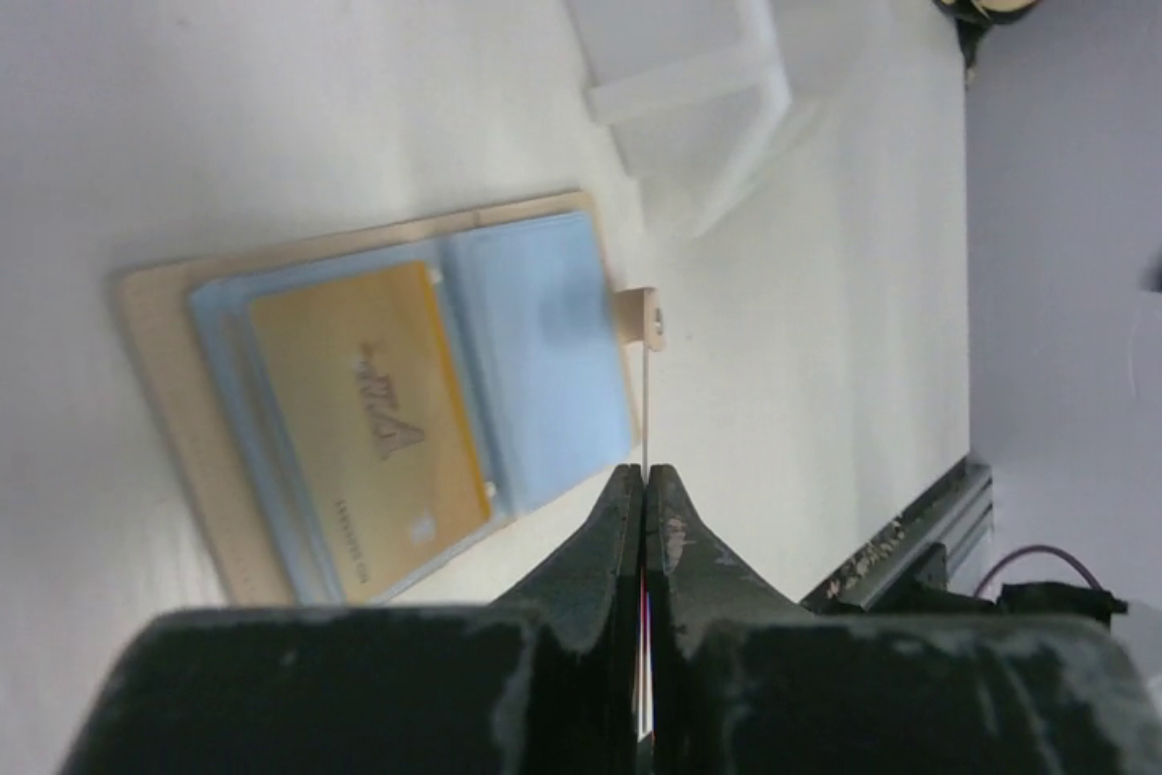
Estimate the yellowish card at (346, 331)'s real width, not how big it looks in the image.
50 mm

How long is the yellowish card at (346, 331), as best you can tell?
86 mm

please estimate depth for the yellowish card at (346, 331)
188 mm

